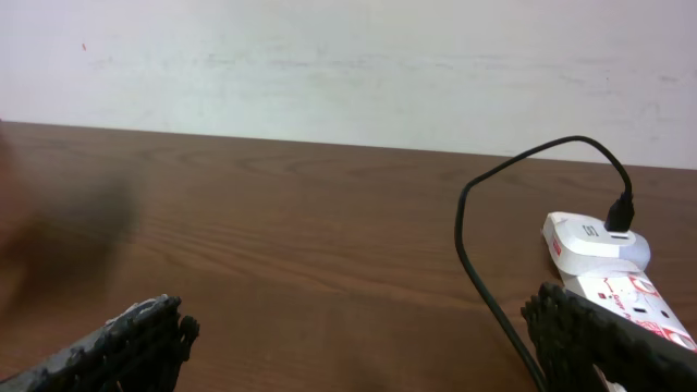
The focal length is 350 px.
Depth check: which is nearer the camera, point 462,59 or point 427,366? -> Point 427,366
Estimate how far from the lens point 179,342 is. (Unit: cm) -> 9.1 centimetres
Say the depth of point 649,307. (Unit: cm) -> 27.2 centimetres
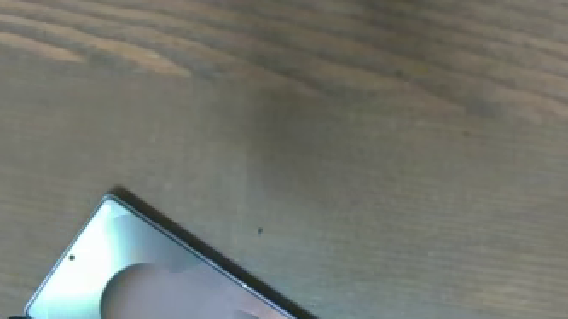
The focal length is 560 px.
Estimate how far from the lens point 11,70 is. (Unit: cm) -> 32.4 centimetres
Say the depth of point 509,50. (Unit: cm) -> 32.3 centimetres
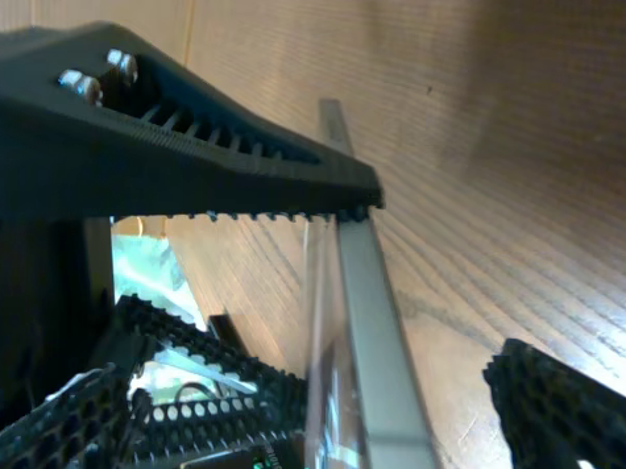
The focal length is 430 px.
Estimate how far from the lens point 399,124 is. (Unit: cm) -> 25.7 centimetres
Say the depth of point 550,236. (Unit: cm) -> 18.0 centimetres
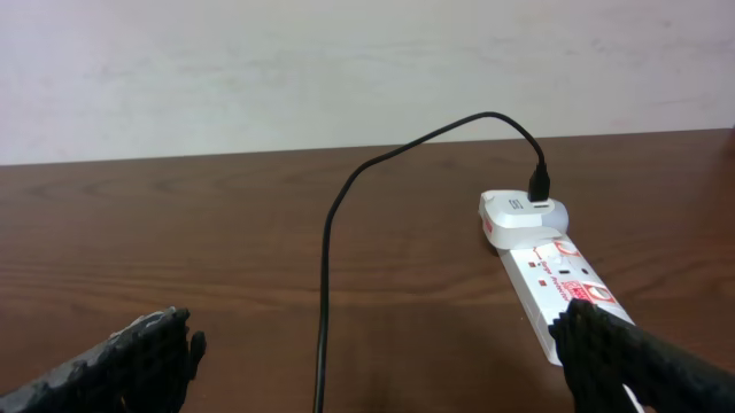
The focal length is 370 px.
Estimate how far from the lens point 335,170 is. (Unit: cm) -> 55.7 centimetres
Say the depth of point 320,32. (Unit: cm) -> 54.3 centimetres
